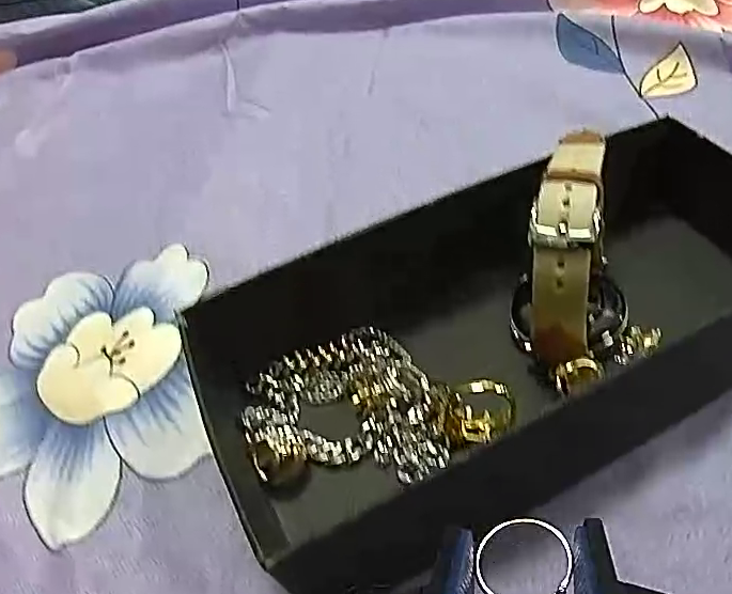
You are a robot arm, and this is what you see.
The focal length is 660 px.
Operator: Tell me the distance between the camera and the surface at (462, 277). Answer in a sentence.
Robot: From the viewpoint of this photo, the surface at (462, 277) is 9.2 inches away.
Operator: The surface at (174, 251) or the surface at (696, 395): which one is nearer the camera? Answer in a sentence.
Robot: For the surface at (174, 251) versus the surface at (696, 395), closer to the camera is the surface at (696, 395).
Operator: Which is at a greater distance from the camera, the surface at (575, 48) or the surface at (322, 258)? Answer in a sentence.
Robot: Between the surface at (322, 258) and the surface at (575, 48), the one that lies farther from the camera is the surface at (575, 48).
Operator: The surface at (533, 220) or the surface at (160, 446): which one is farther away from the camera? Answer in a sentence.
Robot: Between the surface at (533, 220) and the surface at (160, 446), the more distant from the lens is the surface at (160, 446).
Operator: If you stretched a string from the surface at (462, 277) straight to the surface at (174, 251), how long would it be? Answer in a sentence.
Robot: The estimated distance from the surface at (174, 251) to the surface at (462, 277) is 5.2 inches.
